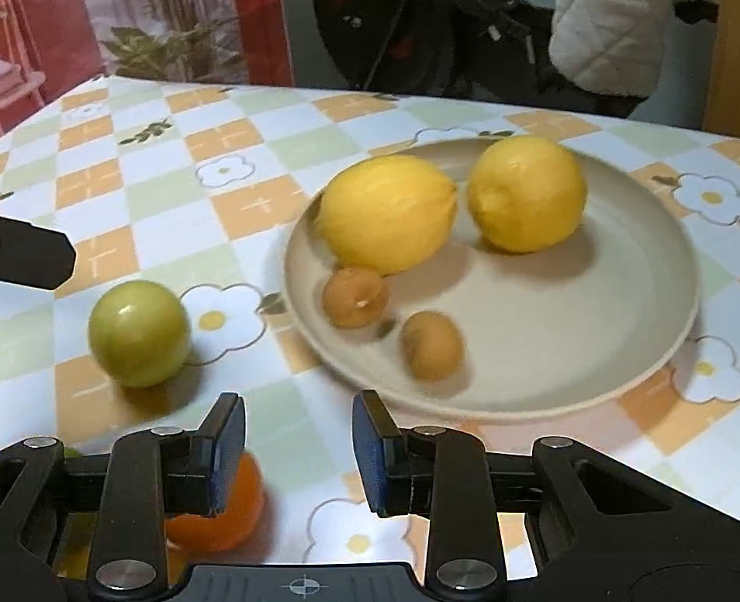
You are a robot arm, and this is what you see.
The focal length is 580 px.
When you look at this picture and think about how far things are from the camera, which would you say is nearer, the spot at pixel 93,222 or the spot at pixel 240,543? spot at pixel 240,543
How far from the camera would you say the spot at pixel 414,293 is (cm)? Just the number. 27.3
depth of the spot at pixel 640,140
[cm] Just the number. 37.3
